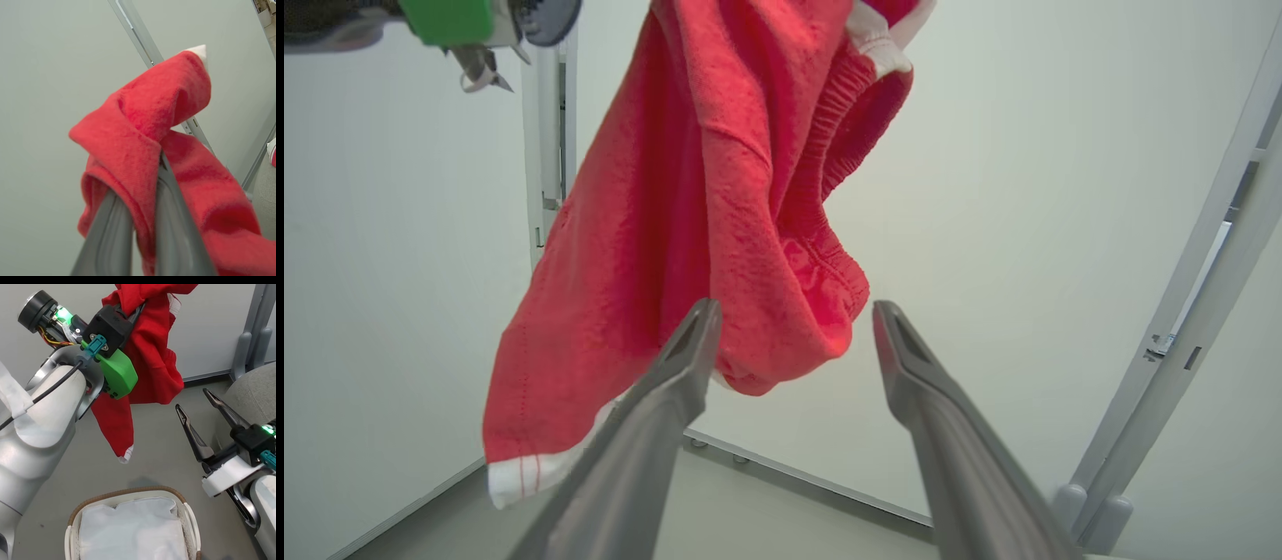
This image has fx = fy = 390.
ok so the garment at (x=720, y=194) and the spot at (x=504, y=531), which one is further away from the camera in this shot
Answer in a sentence.
When the garment at (x=720, y=194) and the spot at (x=504, y=531) are compared by camera distance, the farther is the spot at (x=504, y=531).
For this photo, is the spot at (x=1011, y=513) or the spot at (x=1189, y=522) closer to the camera? Answer in a sentence.
In this photo, of the spot at (x=1011, y=513) and the spot at (x=1189, y=522), the one closer to the camera is the spot at (x=1011, y=513).
Are the camera and the spot at (x=354, y=291) more than 30 cm apart? Return a boolean.
True
From this vantage point, how far off is the spot at (x=775, y=418)? Answer in a sentence.
The camera is separated from the spot at (x=775, y=418) by 72.6 cm.
Are the camera and the spot at (x=810, y=112) more than 8 cm apart? Return a boolean.
True
how far away is the spot at (x=810, y=112) from the garment at (x=720, y=194)
Answer in a sentence.
The actual distance between the garment at (x=720, y=194) and the spot at (x=810, y=112) is close to 4.8 cm.
Work out how far the spot at (x=1039, y=167) is from the camera's viewpoint. Answer in a sentence.
The spot at (x=1039, y=167) is at a depth of 49.6 cm.
